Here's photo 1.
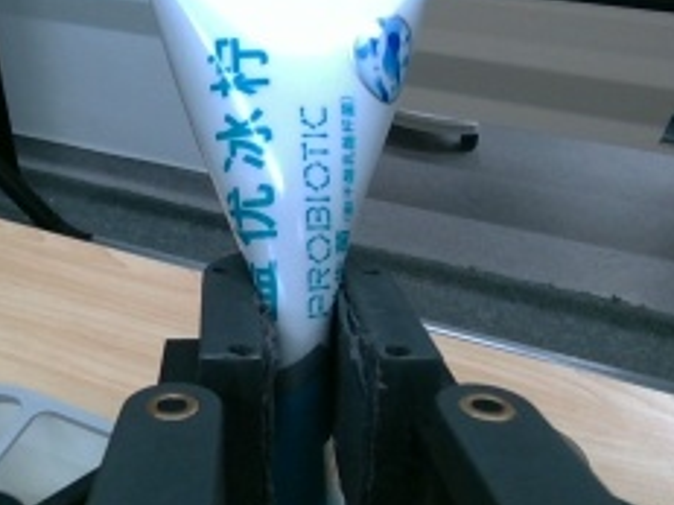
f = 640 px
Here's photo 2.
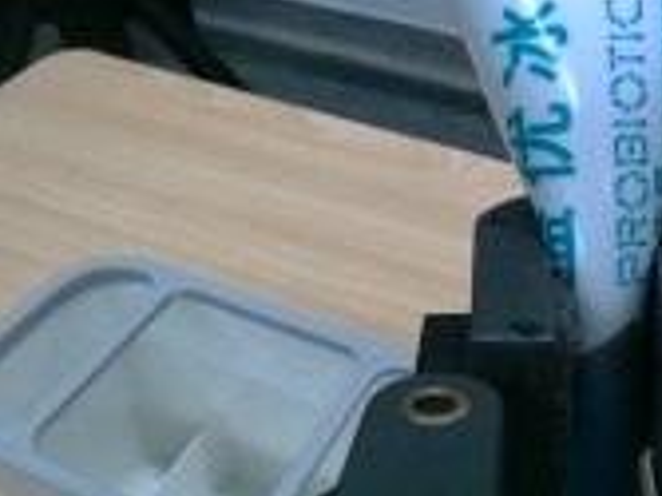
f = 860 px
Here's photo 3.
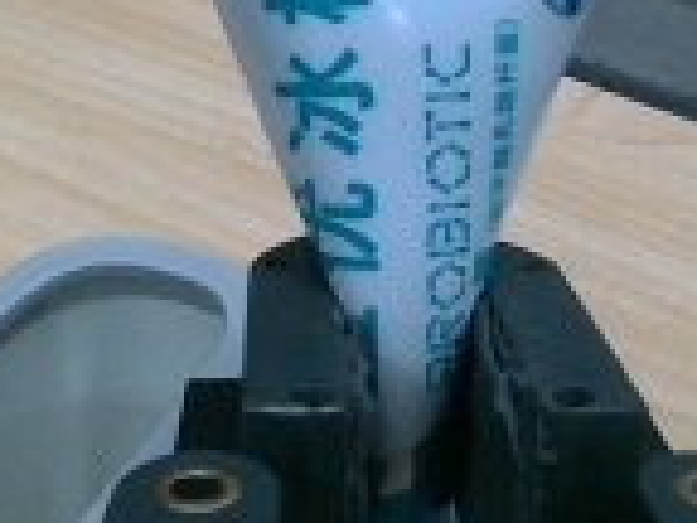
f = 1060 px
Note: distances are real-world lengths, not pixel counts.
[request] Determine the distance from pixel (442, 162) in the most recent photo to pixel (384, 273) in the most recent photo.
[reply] 11 millimetres
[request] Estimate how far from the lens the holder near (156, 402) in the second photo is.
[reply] 316 millimetres
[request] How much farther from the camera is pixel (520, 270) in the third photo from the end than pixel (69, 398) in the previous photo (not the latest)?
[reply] 1260 millimetres
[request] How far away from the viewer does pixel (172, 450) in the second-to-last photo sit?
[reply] 339 millimetres
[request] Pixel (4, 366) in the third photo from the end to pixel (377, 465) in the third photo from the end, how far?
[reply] 415 millimetres
